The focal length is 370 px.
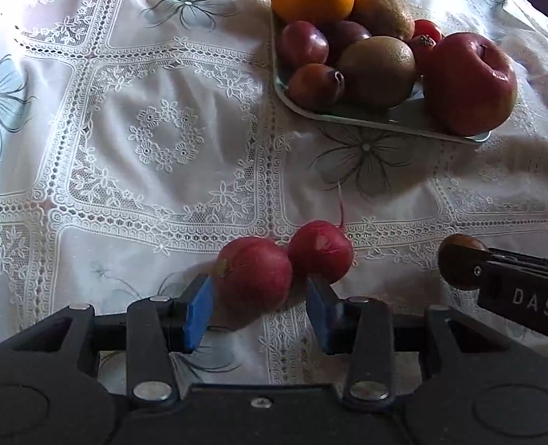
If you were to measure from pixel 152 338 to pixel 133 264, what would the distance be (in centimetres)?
11.4

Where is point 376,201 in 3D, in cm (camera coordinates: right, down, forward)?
(7.2, -1.4, 25.0)

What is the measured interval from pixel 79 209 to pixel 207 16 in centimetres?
17.9

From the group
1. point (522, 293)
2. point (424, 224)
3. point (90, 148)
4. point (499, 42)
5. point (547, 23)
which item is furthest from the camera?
point (547, 23)

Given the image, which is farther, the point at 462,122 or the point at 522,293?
the point at 462,122

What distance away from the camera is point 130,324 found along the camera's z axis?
0.087m

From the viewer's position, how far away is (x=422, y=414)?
5.4cm

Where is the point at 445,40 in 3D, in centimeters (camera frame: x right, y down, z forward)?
(12.8, -13.1, 22.5)

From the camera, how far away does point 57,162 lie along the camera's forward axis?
182 mm

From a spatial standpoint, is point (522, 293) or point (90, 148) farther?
point (90, 148)

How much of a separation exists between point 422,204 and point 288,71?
13.7cm

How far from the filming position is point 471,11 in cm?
46.9

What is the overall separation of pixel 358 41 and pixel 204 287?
0.197 metres

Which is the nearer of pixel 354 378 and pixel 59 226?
pixel 354 378

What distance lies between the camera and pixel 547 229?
0.892 feet

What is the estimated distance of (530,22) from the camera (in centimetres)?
46.6

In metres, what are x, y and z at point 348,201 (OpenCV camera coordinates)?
(0.051, -0.014, 0.246)

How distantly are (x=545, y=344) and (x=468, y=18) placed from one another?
47.5 centimetres

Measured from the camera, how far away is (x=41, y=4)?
0.209 meters

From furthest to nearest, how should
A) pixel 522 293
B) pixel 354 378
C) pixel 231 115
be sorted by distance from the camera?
pixel 231 115, pixel 522 293, pixel 354 378

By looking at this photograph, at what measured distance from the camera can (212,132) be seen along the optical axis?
0.226 m

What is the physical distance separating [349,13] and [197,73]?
135 mm

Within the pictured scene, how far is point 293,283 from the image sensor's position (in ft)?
0.689
